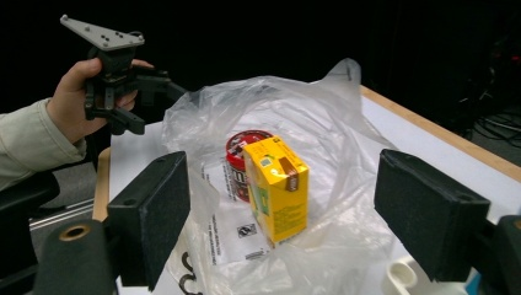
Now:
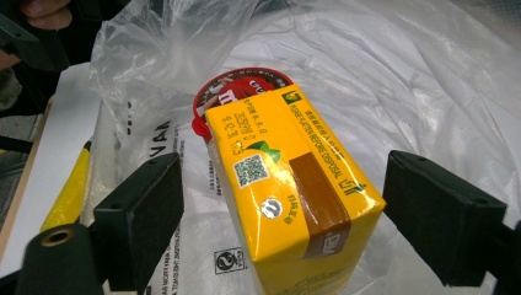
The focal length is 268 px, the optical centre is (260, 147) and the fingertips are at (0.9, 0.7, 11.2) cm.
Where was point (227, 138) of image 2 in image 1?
[255, 153]
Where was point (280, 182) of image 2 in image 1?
[276, 165]
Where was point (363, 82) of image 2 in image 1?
[309, 133]
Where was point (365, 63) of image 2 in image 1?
[308, 123]
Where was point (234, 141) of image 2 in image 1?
[258, 154]
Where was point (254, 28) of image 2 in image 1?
[250, 108]
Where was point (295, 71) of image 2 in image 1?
[273, 131]
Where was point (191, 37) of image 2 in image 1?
[220, 114]
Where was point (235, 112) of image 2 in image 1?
[256, 146]
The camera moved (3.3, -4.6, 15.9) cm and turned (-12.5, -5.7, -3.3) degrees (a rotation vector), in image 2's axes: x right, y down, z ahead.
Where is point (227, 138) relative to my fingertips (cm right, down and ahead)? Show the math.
In image 1: (255, 153)
Lens distortion: small
Without the rotation = (255, 153) rotated by (12.5, 5.7, 3.3) degrees = (283, 94)
Parallax in x = 283 − 227 = 56 px
Pixels from centre = 283 − 260 = 23 px
Depth = (focal length × move right − pixels from centre × move ahead) ÷ parallax = (268 × 3.3 − 23 × 15.9) ÷ 56 = (884.4 − 365.7) ÷ 56 = 518.7 ÷ 56 = 9.3 cm
Right of the camera = (x − centre x) × depth ÷ focal length = (227 − 260) × 9.3 ÷ 268 = -1.1 cm
Down from the camera = (y − centre y) × depth ÷ focal length = (138 − 147) × 9.3 ÷ 268 = -0.3 cm
From the fingertips = (right, down, depth) − fingertips = (-1.1, -0.3, 9.3) − (0.9, 0.7, 11.2) = (-2.0, -1.0, -1.9) cm
Would closing now pinch that exact spot? maybe
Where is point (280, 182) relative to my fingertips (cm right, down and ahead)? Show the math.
In image 1: (276, 165)
Lens distortion: small
Without the rotation = (276, 165) rotated by (12.5, 5.7, 3.3) degrees = (304, 108)
Parallax in y = 108 − 182 = -74 px
Pixels from centre = 108 − 147 = -39 px
Depth = (focal length × move down − pixels from centre × move ahead) ÷ parallax = (268 × (-4.6) − (-39) × 15.9) ÷ (-74) = (-1232.8 − (-620.1)) ÷ (-74) = -612.7 ÷ (-74) = 8.3 cm
Right of the camera = (x − centre x) × depth ÷ focal length = (280 − 260) × 8.3 ÷ 268 = 0.6 cm
Down from the camera = (y − centre y) × depth ÷ focal length = (182 − 147) × 8.3 ÷ 268 = 1.1 cm
From the fingertips = (right, down, depth) − fingertips = (0.6, 1.1, 8.3) − (0.9, 0.7, 11.2) = (-0.3, 0.4, -2.9) cm
Would closing now pinch that exact spot? maybe
